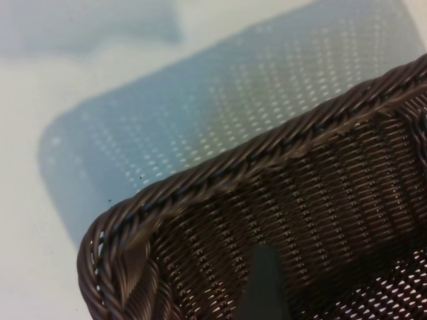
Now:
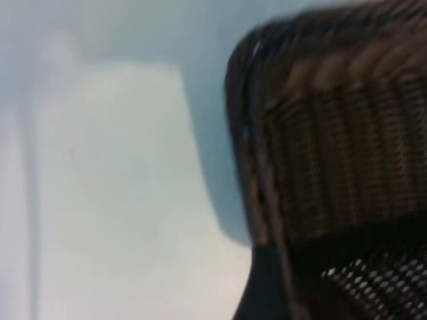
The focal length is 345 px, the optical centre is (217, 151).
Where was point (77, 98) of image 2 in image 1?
out of view
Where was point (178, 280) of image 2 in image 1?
out of view
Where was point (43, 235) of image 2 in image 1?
out of view
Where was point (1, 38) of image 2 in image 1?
out of view
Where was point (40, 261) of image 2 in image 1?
out of view
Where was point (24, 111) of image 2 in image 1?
out of view
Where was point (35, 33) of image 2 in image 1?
out of view
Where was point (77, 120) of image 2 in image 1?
out of view
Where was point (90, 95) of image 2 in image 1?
out of view
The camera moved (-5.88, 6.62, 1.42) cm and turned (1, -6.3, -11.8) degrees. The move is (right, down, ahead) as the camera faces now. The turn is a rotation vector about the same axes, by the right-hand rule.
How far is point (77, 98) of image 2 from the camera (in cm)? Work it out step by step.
Match in image 1: out of view, so can't triangulate
Depth ≈ 26.7 cm
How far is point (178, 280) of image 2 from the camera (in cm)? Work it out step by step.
Match in image 1: out of view, so can't triangulate
Depth ≈ 29.0 cm
